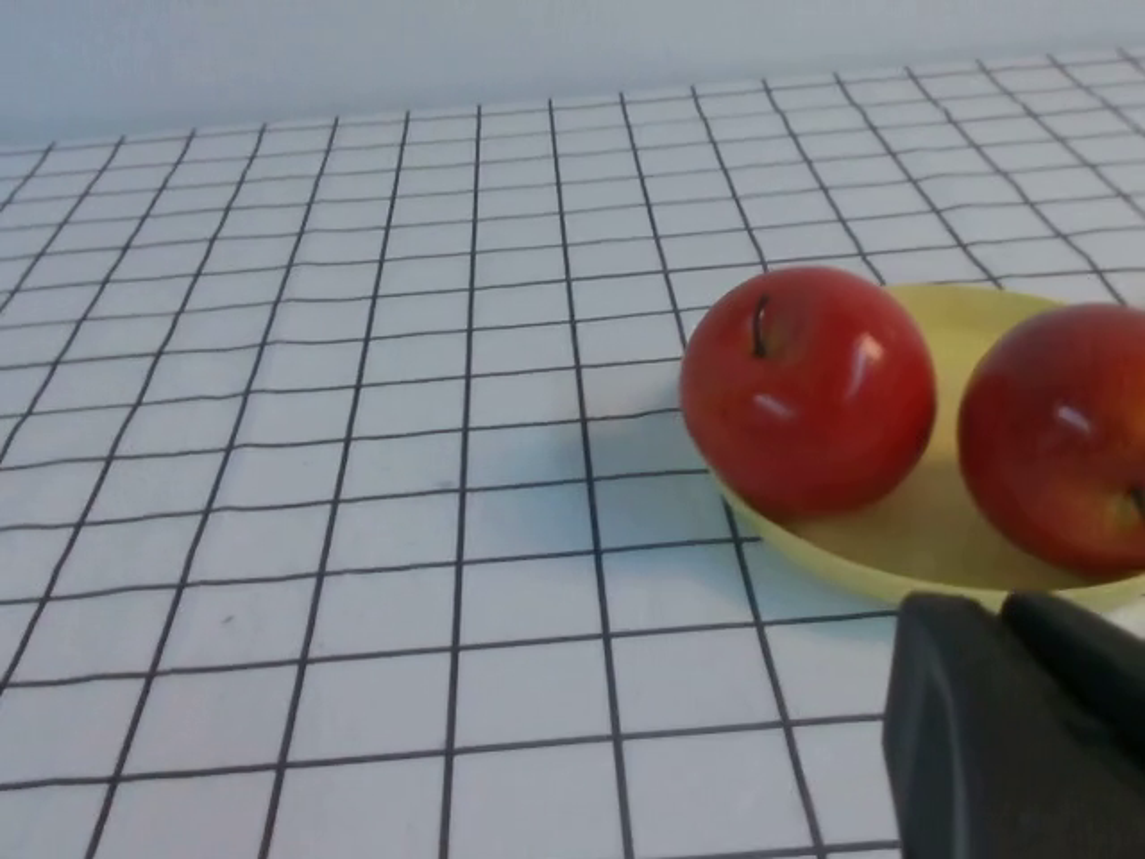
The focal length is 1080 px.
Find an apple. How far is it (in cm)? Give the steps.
Position in the image: (805, 371)
Edge pixels: (685, 422), (930, 361)
Size in the image = sqrt((930 - 685)^2 + (422 - 361)^2) = 252 px
True size ≈ 7.8 cm
Depth = focal length * true size / size in the image = 1080 * 7.8 / 252 = 33.4 cm
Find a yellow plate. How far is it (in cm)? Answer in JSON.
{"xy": [924, 537], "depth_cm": 35.8}
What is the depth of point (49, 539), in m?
0.407
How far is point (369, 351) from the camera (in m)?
0.497
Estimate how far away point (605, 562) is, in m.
0.369
